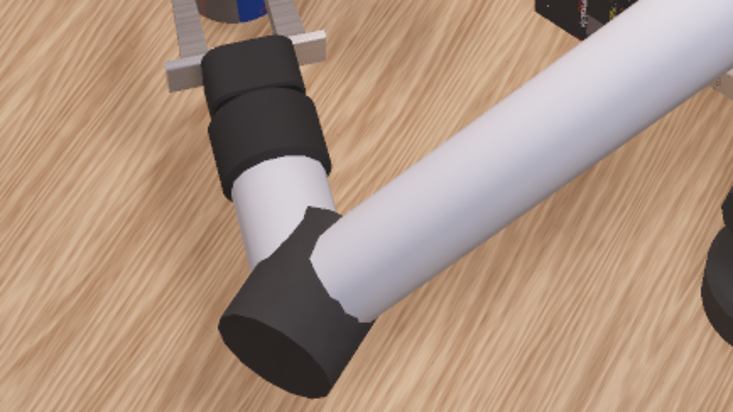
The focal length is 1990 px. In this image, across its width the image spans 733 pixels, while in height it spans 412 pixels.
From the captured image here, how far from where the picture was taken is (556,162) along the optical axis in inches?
35.99

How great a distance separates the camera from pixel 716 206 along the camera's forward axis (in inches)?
46.05

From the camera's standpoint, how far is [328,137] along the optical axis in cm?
120.6

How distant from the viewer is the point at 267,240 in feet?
3.205

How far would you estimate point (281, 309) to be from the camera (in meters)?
0.945

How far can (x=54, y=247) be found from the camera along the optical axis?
1171 millimetres

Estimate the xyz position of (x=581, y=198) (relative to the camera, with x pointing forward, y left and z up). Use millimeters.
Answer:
(1176, -126, 5)

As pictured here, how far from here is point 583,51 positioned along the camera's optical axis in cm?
90.9

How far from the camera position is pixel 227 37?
125.0 centimetres

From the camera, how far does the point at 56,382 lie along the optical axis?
3.684 feet
